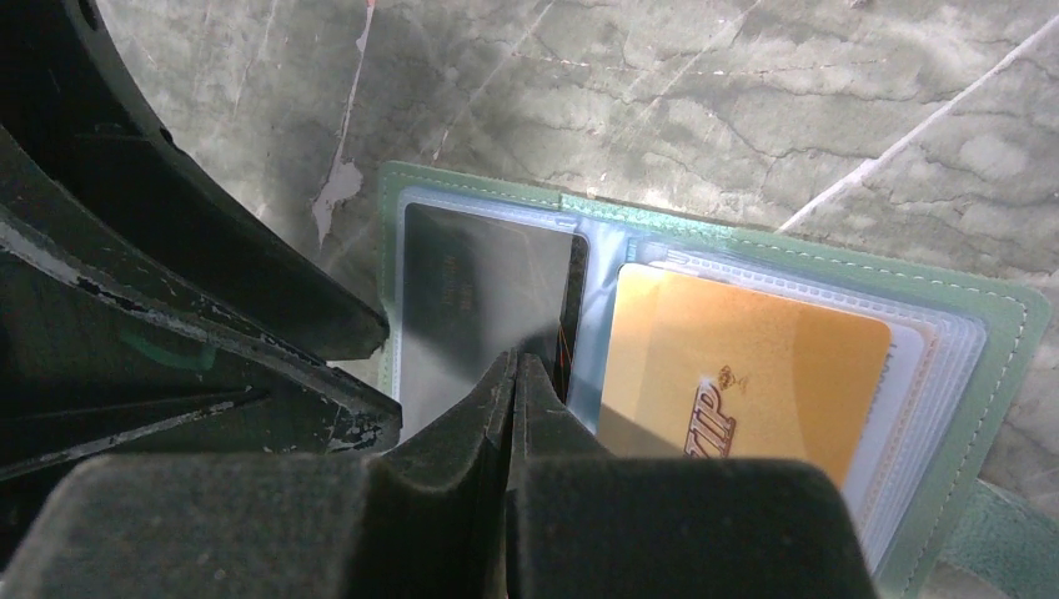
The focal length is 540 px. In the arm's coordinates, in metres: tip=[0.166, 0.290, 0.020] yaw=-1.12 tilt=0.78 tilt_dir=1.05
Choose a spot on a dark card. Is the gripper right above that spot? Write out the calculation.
Dark card: pixel (480, 300)
Where the gripper would land: (535, 354)
Gap right in the image: about -0.016 m
Gap up in the image: about 0.015 m
Image right, in the arm's axes = (cos(yaw), sin(yaw)) = (cos(-1.12), sin(-1.12)) = (0.436, -0.900)
Image up, in the arm's axes = (-sin(yaw), cos(yaw)) = (0.900, 0.436)
Move = gap right * image right + gap up * image up = -0.016 * (0.436, -0.900) + 0.015 * (0.900, 0.436) = (0.007, 0.021) m
Target = tip + move = (0.166, 0.290) + (0.007, 0.021) = (0.173, 0.311) m
Length of the move = sqrt(0.007^2 + 0.021^2) = 0.022 m
Lined up (within 0.02 m)? 0.022 >= 0.02, so no
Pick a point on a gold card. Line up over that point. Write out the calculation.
Gold card: pixel (749, 361)
Where the gripper would land: (535, 354)
Gap right in the image: about 0.061 m
Gap up in the image: about 0.013 m
Image right, in the arm's axes = (cos(yaw), sin(yaw)) = (cos(-1.12), sin(-1.12)) = (0.436, -0.900)
Image up, in the arm's axes = (-sin(yaw), cos(yaw)) = (0.900, 0.436)
Move = gap right * image right + gap up * image up = 0.061 * (0.436, -0.900) + 0.013 * (0.900, 0.436) = (0.038, -0.049) m
Target = tip + move = (0.166, 0.290) + (0.038, -0.049) = (0.204, 0.241) m
Length of the move = sqrt(0.038^2 + (-0.049)^2) = 0.062 m
Lined up already (within 0.02 m)? 0.062 >= 0.02, so no
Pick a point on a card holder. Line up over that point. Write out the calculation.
Card holder: pixel (1007, 328)
Where the gripper would land: (535, 354)
Gap right in the image: about 0.104 m
Gap up in the image: about 0.023 m
Image right, in the arm's axes = (cos(yaw), sin(yaw)) = (cos(-1.12), sin(-1.12)) = (0.436, -0.900)
Image up, in the arm's axes = (-sin(yaw), cos(yaw)) = (0.900, 0.436)
Move = gap right * image right + gap up * image up = 0.104 * (0.436, -0.900) + 0.023 * (0.900, 0.436) = (0.066, -0.084) m
Target = tip + move = (0.166, 0.290) + (0.066, -0.084) = (0.232, 0.206) m
Length of the move = sqrt(0.066^2 + (-0.084)^2) = 0.107 m
Lined up already (within 0.02 m)? 0.107 >= 0.02, so no
